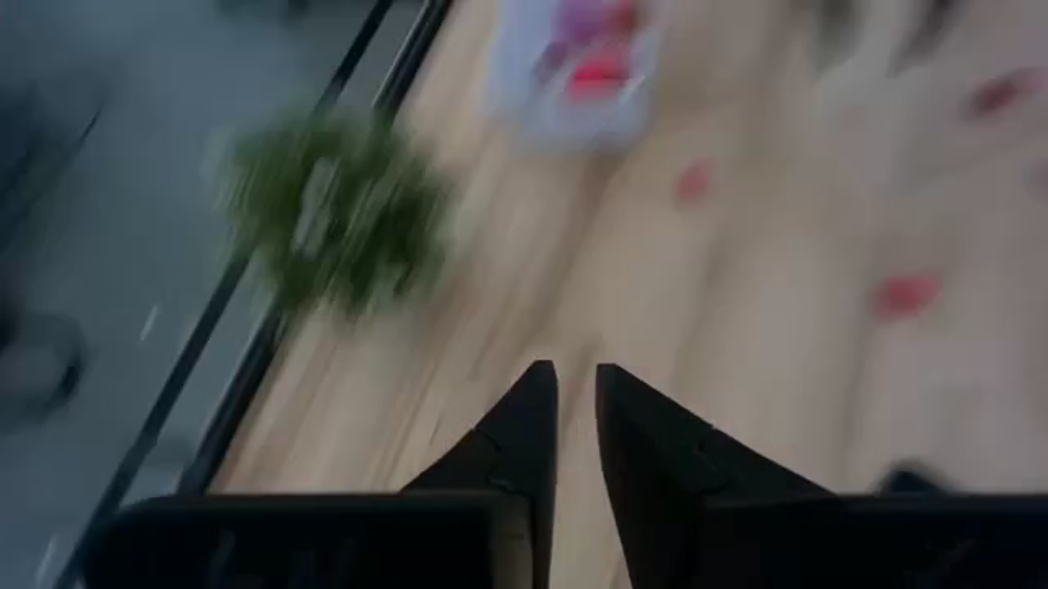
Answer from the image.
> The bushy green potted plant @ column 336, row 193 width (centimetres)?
14.5
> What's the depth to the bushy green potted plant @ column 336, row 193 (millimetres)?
359
